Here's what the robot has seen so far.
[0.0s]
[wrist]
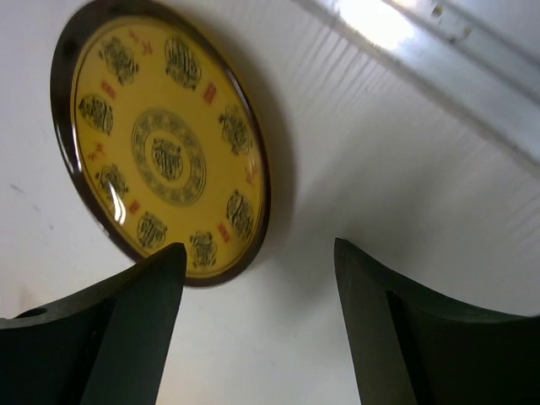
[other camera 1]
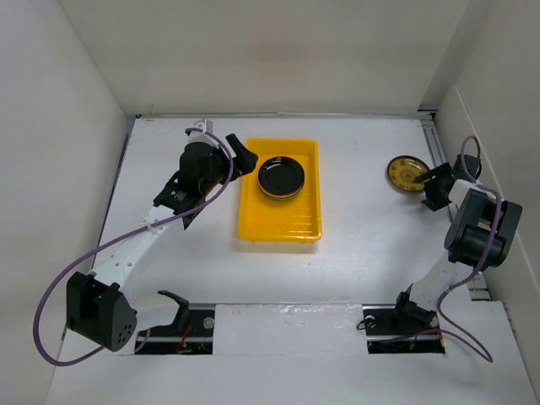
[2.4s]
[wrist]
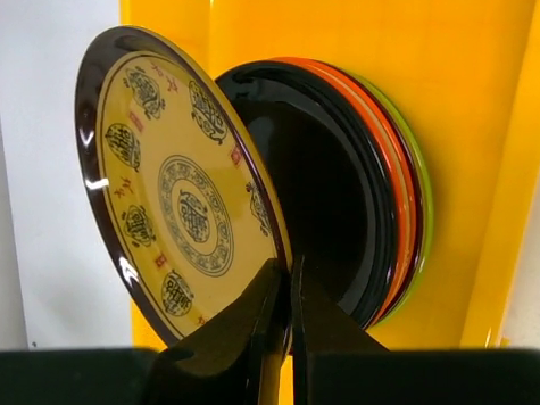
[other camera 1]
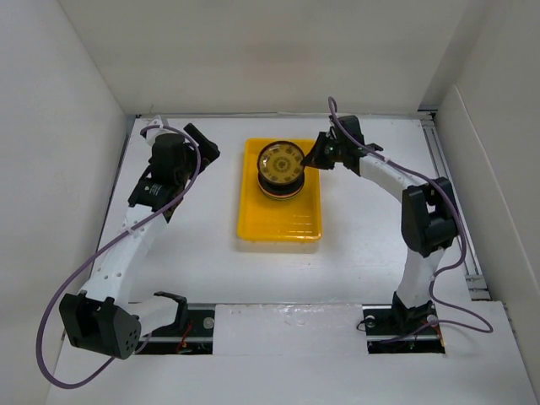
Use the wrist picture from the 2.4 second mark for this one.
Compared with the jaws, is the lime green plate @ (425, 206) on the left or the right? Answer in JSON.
{"value": "right"}
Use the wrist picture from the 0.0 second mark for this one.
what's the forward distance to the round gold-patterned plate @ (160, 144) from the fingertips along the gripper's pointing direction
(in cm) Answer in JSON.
{"value_cm": 5.9}
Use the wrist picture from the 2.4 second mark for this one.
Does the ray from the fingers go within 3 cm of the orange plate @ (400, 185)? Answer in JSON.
{"value": false}
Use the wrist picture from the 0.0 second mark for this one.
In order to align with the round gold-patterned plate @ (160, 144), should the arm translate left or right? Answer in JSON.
{"value": "left"}
